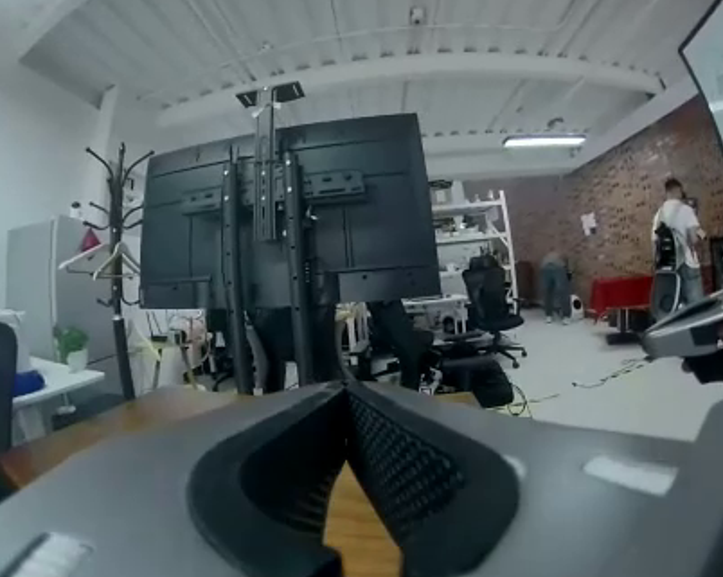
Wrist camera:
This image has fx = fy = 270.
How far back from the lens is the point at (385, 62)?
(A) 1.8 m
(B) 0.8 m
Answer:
A
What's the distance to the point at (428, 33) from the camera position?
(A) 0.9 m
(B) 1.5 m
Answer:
B
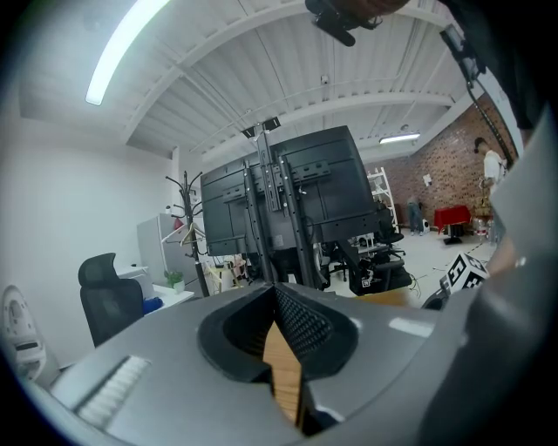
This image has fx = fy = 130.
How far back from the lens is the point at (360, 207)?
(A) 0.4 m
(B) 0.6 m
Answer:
B
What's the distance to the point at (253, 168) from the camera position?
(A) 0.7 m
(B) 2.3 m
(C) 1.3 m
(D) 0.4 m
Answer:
A
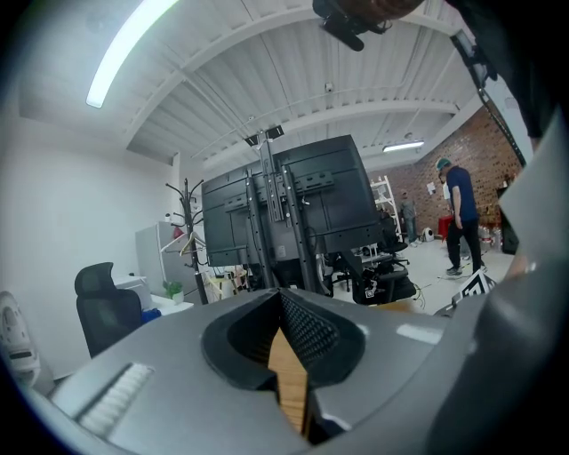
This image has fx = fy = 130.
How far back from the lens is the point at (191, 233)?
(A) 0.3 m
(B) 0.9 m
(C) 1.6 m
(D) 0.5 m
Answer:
B
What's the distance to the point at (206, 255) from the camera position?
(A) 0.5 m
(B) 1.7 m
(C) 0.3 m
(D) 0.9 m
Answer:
D
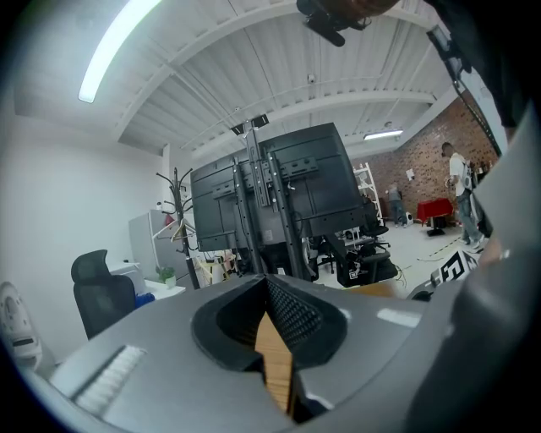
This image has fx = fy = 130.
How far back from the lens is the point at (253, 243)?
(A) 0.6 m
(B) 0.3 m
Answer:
A
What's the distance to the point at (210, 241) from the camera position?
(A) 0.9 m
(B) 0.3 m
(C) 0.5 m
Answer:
A
